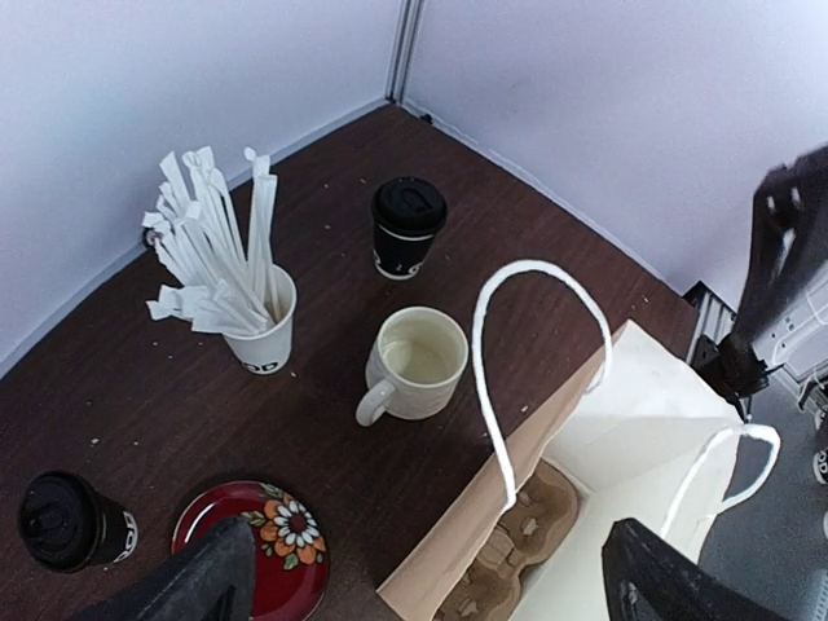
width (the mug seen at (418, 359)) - 91 millimeters
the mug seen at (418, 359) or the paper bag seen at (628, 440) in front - the paper bag
